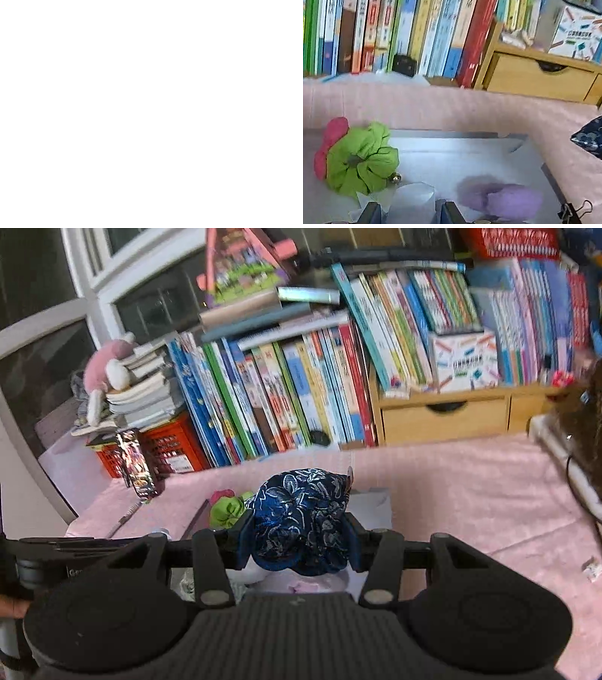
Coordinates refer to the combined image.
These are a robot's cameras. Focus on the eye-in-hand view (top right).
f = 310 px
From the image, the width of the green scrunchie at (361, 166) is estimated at 0.072 m.
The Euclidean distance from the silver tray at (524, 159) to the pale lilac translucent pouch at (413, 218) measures 0.294 m.
